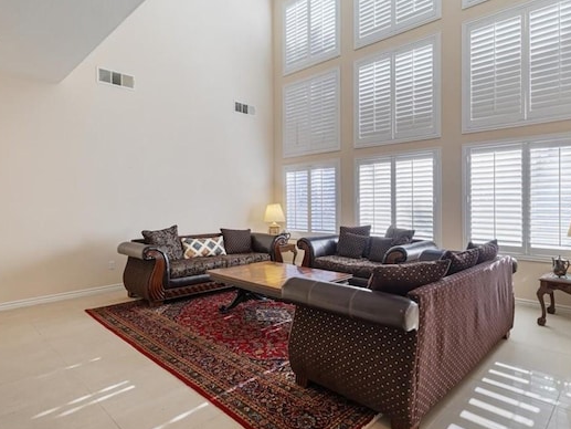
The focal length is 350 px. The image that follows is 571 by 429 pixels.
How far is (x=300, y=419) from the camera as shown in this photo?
1994mm

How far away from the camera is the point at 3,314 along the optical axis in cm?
424

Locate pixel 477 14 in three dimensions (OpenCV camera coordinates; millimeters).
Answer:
(2561, -2652, 4543)

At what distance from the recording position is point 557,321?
358 centimetres

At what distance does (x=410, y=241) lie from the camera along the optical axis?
4.74 m

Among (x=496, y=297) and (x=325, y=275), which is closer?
(x=496, y=297)

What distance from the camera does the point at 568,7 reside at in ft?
12.6

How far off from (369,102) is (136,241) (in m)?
4.18

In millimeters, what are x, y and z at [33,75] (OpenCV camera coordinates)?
(-3092, -1706, 4476)

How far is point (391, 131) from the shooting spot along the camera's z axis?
546 centimetres

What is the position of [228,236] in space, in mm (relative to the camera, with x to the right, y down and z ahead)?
(-905, 344, 5605)

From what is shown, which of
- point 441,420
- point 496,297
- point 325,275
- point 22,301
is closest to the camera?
point 441,420

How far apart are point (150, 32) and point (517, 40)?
5.22 m

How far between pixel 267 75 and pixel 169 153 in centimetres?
285

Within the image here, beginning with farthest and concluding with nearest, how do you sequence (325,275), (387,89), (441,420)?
(387,89) → (325,275) → (441,420)

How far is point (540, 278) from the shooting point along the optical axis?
3654 millimetres

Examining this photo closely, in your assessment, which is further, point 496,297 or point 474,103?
point 474,103

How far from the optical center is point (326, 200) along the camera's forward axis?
644cm

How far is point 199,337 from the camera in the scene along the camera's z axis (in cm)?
331

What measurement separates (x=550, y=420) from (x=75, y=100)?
236 inches

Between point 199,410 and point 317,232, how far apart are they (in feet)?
15.5

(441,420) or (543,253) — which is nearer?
(441,420)

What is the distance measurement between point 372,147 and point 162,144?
341 cm
